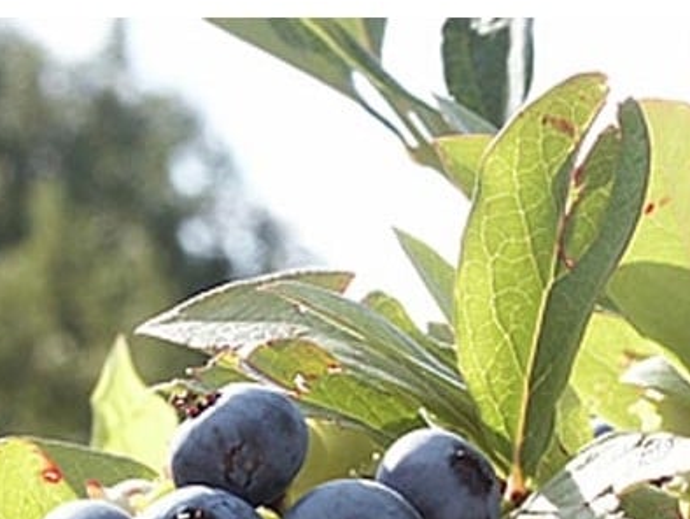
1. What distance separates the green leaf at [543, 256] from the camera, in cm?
about 36.4 centimeters
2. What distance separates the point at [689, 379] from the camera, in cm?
about 39.2 centimeters
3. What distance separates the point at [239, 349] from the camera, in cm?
about 35.3 centimeters
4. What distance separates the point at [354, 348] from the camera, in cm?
about 35.9 centimeters
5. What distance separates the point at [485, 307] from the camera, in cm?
about 36.4 centimeters
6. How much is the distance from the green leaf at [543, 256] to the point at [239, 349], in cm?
about 3.8 centimeters
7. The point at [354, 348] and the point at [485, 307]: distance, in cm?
about 1.7 centimeters
